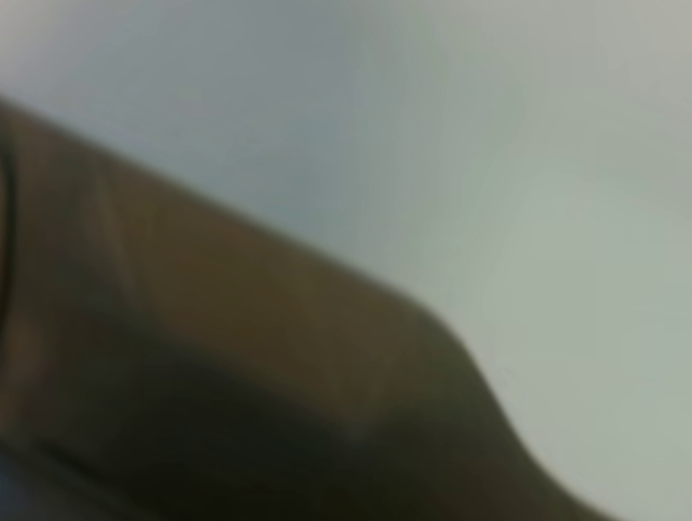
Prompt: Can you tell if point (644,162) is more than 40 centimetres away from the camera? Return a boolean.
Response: False

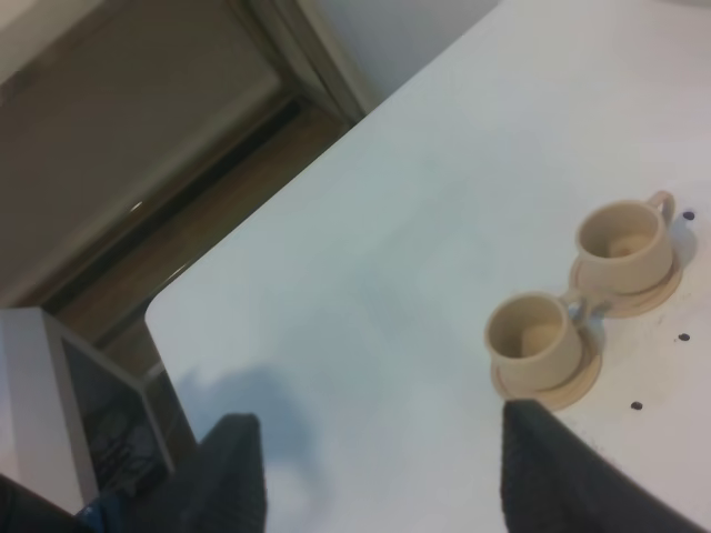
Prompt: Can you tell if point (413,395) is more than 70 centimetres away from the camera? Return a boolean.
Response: False

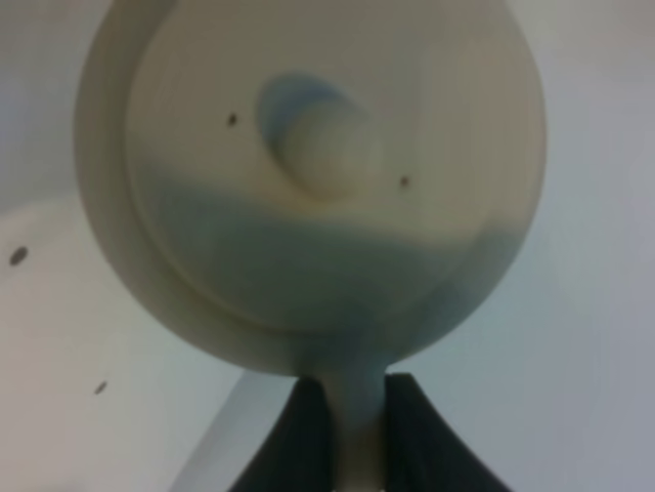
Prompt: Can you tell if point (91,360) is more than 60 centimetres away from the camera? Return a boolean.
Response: False

